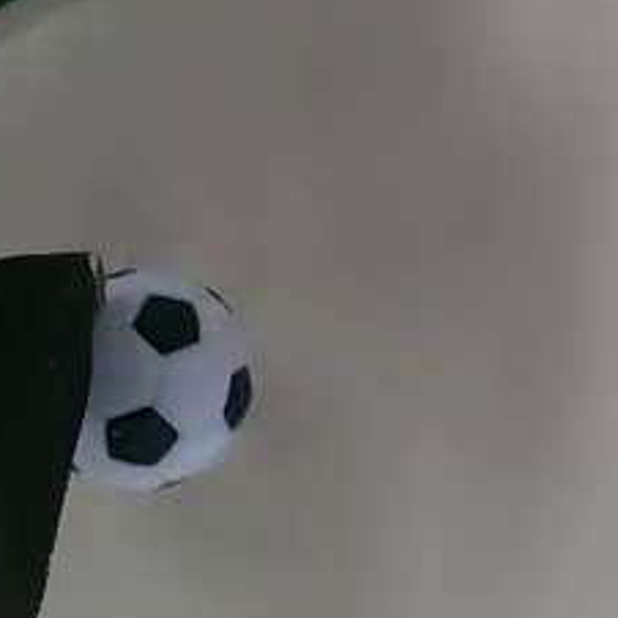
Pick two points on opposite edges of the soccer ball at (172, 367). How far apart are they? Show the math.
Physical size ≈ 2.0 cm
Opposite edges: (153, 491), (185, 283)
Apparent size = √((185 - 153)² + (491 - 283)²) = 210 px
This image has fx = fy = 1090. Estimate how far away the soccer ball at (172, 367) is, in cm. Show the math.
Distance = focal length · physical size / apparent size = 1090 · 2.0 / 210 = 10.4 cm
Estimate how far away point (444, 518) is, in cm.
12.4
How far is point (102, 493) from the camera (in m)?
0.114
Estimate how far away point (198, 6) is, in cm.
13.6
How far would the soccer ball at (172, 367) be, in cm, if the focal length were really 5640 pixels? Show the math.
Distance = focal length · physical size / apparent size = 5640 · 2.0 / 210 = 53.7 cm
